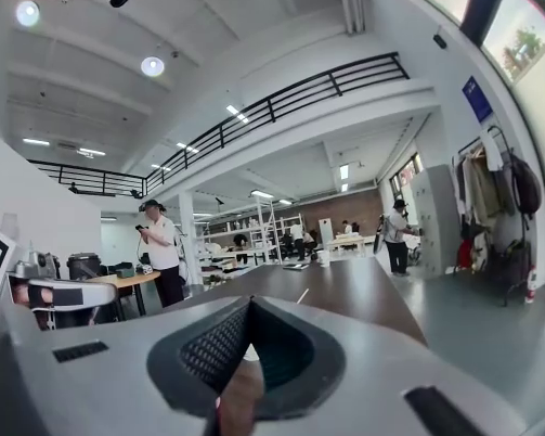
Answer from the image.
Prompt: Quick one: how much further out is the spot at pixel (292, 164) than the spot at pixel (340, 111)?
A) 1.84 m B) 3.73 m C) 0.90 m D) 7.58 m
Response: A) 1.84 m

Prompt: Would you say the spot at pixel (351, 293) sits under 0.23 m away from the camera?
A) Yes B) No
Response: B) No

Prompt: What's the z-distance of the spot at pixel (335, 306) from the camera?
A) 0.74 m B) 0.28 m C) 0.45 m
Response: C) 0.45 m

Prompt: Which object has the greater depth, the spot at pixel (154, 256) or the spot at pixel (320, 97)?
A) the spot at pixel (154, 256) B) the spot at pixel (320, 97)
Response: B) the spot at pixel (320, 97)

Prompt: Let me know the depth of the spot at pixel (313, 113).
A) 3.26 m B) 2.32 m
Response: B) 2.32 m

